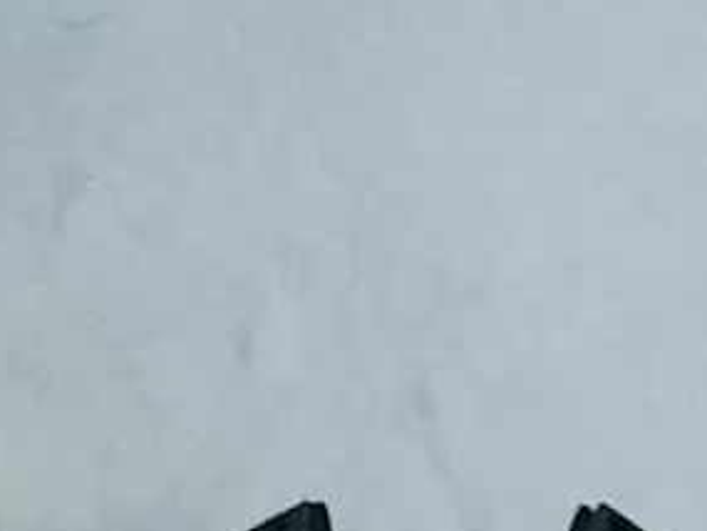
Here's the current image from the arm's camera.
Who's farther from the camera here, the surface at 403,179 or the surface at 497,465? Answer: The surface at 403,179.
